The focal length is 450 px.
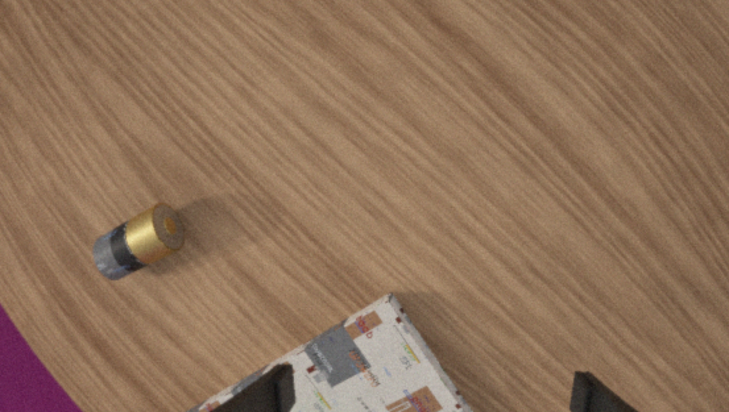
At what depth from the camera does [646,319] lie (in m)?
0.24

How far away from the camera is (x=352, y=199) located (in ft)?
0.86

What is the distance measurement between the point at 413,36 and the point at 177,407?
31.1 cm

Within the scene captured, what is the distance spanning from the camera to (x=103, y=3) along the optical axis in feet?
0.95

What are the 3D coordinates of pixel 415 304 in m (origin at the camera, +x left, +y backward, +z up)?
(-0.030, -0.262, -0.059)

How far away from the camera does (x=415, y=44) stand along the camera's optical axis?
0.25 m

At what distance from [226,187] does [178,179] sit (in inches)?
1.48

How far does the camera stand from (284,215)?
0.893ft

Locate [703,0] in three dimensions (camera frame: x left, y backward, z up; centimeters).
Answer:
(-21.5, -21.2, 14.3)

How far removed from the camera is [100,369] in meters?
0.31

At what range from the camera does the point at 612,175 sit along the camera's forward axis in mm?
234

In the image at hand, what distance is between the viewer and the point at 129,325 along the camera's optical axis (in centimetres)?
30.3
